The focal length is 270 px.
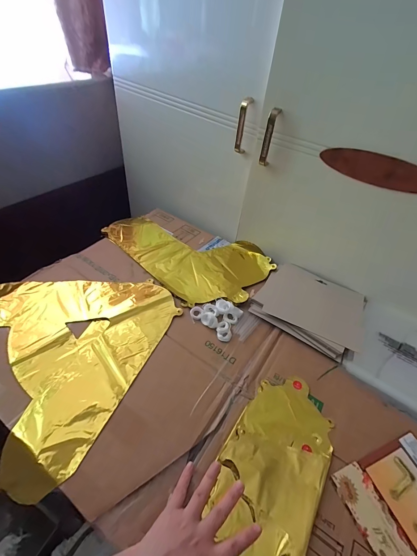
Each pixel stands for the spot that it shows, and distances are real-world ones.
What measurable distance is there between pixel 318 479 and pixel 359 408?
14.0 cm

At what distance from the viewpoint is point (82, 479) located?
35.8 cm

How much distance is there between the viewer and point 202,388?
0.450m

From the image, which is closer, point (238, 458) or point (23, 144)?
point (238, 458)

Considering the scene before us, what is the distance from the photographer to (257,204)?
66.2 centimetres

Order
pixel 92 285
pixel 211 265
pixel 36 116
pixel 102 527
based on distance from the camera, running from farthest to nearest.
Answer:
pixel 36 116 → pixel 211 265 → pixel 92 285 → pixel 102 527

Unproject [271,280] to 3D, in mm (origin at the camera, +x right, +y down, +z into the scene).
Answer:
(146, 5, 636)

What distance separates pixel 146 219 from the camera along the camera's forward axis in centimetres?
77.9

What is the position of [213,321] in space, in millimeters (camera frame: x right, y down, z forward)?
(9, 83, 524)

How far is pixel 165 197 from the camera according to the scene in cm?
100.6

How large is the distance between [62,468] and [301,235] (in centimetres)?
63.9

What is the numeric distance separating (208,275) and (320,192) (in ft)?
1.074

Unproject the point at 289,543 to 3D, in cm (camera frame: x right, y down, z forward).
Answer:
(9.7, 31.9, 33.0)

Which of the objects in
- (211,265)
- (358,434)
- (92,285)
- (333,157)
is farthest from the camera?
(211,265)

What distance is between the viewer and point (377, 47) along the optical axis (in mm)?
579

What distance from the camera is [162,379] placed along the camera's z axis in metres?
0.454

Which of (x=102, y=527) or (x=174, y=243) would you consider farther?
(x=174, y=243)

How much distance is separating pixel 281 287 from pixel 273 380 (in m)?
0.218

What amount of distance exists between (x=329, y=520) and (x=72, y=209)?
1.000 metres

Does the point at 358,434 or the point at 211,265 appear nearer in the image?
the point at 358,434

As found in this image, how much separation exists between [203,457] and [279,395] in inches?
5.96

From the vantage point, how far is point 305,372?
49.0 cm

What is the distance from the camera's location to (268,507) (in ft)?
1.156
